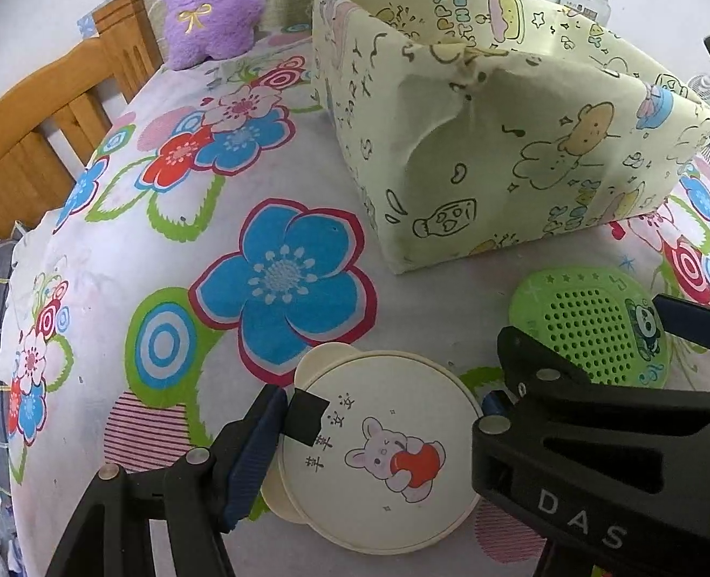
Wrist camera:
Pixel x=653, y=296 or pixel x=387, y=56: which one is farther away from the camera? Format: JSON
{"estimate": "pixel x=653, y=296"}

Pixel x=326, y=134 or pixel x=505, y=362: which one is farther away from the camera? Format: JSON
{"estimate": "pixel x=326, y=134"}

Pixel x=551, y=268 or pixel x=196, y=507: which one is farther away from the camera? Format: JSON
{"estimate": "pixel x=551, y=268"}

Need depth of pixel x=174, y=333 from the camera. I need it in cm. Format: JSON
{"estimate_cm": 13.7}

